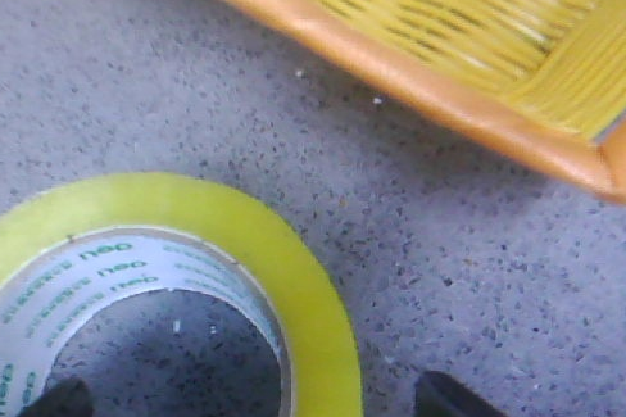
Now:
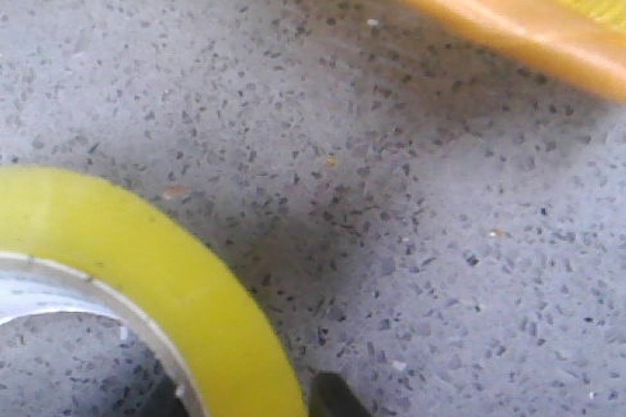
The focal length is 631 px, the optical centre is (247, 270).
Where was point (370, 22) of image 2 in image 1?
[375, 100]
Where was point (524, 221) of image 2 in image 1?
[488, 254]
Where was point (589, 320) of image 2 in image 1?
[536, 330]
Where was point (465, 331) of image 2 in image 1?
[440, 335]
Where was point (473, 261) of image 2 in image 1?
[449, 282]
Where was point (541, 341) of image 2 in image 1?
[499, 345]
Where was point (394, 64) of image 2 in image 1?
[393, 132]
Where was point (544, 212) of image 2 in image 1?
[504, 248]
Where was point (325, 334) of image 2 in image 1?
hidden
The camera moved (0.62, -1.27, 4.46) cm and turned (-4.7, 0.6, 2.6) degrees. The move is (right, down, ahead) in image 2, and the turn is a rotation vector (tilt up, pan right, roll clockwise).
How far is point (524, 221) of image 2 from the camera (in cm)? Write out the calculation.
Same point in image 1: (488, 254)
Lens distortion: small
Without the rotation = (488, 254) rotated by (4.7, -0.6, -2.6) degrees = (480, 191)
Shift in x = 480 - 524 = -44 px
Pixels from centre = 480 - 247 = 233 px
Depth = (focal length × move right - pixels from centre × move ahead) / shift = (631 × 0.62 - 233 × 4.46) / (-44) = (391.22 - 1039.18) / (-44) = -647.96 / (-44) = 14.7 cm
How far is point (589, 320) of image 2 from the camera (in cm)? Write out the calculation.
Same point in image 1: (536, 330)
Lens distortion: small
Without the rotation = (536, 330) rotated by (4.7, -0.6, -2.6) degrees = (528, 265)
Shift in x = 528 - 589 = -61 px
Pixels from centre = 528 - 247 = 281 px
Depth = (focal length × move right - pixels from centre × move ahead) / shift = (631 × 0.62 - 281 × 4.46) / (-61) = (391.22 - 1253.26) / (-61) = -862.04 / (-61) = 14.1 cm
